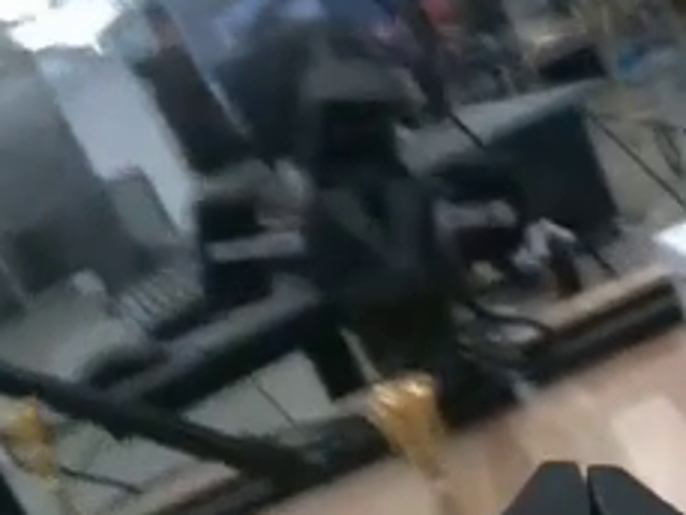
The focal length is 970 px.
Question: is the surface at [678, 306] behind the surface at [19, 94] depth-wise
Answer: no

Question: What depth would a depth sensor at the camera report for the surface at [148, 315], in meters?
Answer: 1.34

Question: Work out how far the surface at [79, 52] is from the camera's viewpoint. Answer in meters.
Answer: 4.65

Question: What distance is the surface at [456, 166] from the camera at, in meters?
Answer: 0.55

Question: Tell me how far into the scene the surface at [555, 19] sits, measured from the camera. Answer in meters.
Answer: 4.53

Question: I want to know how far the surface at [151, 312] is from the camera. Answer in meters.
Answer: 1.35

